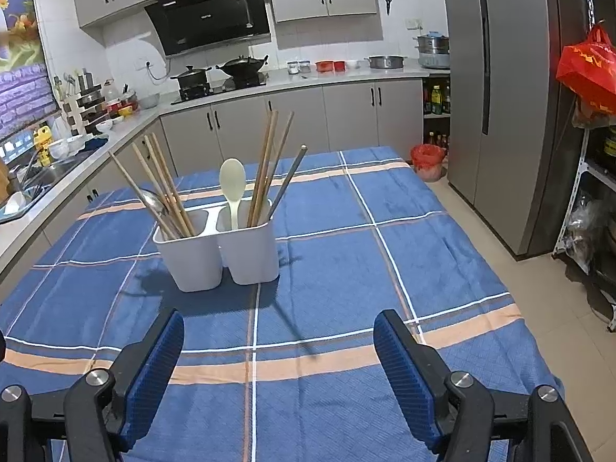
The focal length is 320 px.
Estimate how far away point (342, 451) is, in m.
0.226
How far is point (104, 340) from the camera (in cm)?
37.0
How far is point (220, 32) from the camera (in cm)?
220.0
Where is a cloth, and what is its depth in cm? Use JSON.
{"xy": [279, 439], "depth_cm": 24.7}
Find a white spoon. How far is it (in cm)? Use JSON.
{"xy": [232, 173], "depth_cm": 42.3}
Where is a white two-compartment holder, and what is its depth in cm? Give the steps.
Pixel: (194, 261)
Edges: (161, 254), (274, 237)
Size in pixels = sqrt((274 - 161)**2 + (254 - 237)**2) = 114 px
True size ~ 14.5 cm
Distance from the camera = focal length * true size / size in pixels = 320 * 14.5 / 114 = 40.7 cm
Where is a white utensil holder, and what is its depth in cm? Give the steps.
Pixel: (250, 251)
Edges: (241, 200), (252, 284)
Size in pixels = sqrt((252 - 241)**2 + (284 - 200)**2) = 85 px
True size ~ 11.2 cm
Distance from the camera = focal length * true size / size in pixels = 320 * 11.2 / 85 = 42.2 cm
